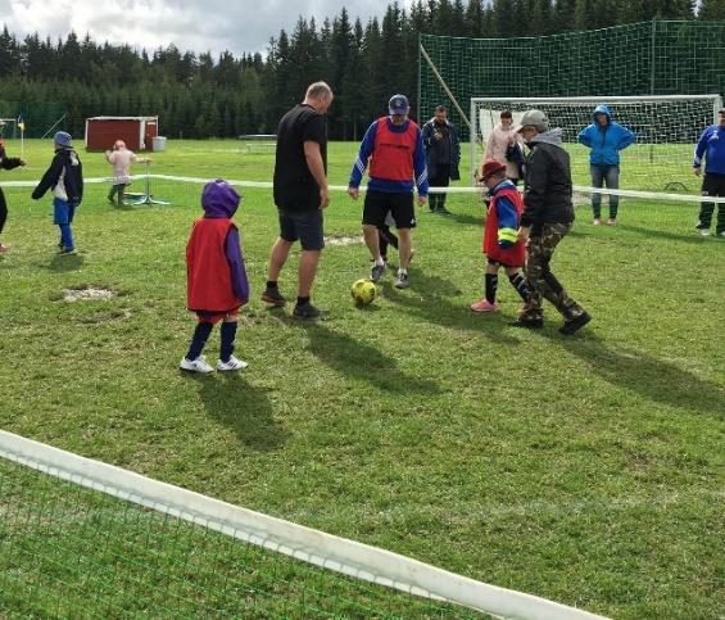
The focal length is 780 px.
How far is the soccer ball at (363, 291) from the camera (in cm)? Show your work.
Edges: (363, 278), (363, 306)
Real span ≈ 28.5 cm
Span in pixels = 306 - 278 = 28 px
Depth = focal length × real span / span in pixels = 780 × 28.5 / 28 = 793.9 cm
